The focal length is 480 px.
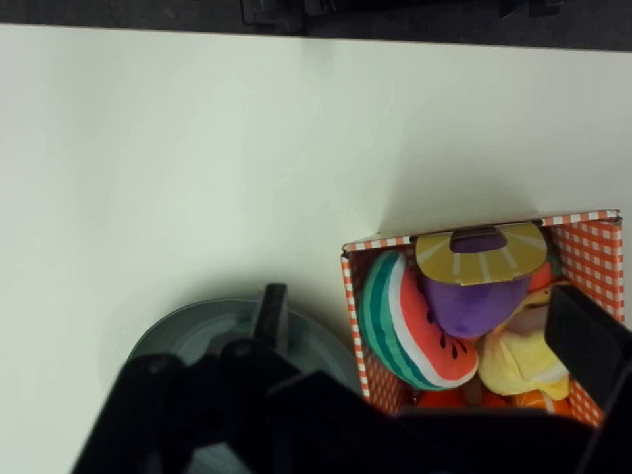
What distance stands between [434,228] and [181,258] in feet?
0.78

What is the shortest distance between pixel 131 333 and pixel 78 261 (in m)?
0.09

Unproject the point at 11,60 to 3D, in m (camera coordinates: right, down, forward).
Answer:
(-0.269, -0.156, 0.431)

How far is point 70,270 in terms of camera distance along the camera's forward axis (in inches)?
19.12

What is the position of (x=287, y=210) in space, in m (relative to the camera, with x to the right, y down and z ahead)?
(-0.026, -0.024, 0.438)

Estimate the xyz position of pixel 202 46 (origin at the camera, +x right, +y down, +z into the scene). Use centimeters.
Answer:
(-9.5, -16.0, 40.6)

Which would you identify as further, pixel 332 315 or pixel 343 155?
pixel 332 315

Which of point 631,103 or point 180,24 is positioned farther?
point 180,24

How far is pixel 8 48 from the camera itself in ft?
1.41

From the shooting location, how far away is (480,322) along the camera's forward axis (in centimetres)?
32.0

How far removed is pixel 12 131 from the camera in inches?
17.74

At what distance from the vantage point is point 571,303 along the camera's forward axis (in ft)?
0.46

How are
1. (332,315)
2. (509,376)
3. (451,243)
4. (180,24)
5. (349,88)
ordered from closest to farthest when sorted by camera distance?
1. (451,243)
2. (509,376)
3. (349,88)
4. (332,315)
5. (180,24)

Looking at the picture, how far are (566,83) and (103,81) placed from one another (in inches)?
15.24

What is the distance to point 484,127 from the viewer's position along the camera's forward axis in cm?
39.7

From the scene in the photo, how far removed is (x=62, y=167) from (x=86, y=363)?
0.21 metres

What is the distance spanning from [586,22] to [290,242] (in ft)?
3.23

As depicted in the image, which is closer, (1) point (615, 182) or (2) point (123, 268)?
(1) point (615, 182)

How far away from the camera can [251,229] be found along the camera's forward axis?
17.63 inches

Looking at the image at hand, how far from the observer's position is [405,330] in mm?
318

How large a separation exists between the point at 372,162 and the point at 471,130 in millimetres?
85

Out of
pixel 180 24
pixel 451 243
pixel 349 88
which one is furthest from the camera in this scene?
pixel 180 24

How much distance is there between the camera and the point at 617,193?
0.40 m
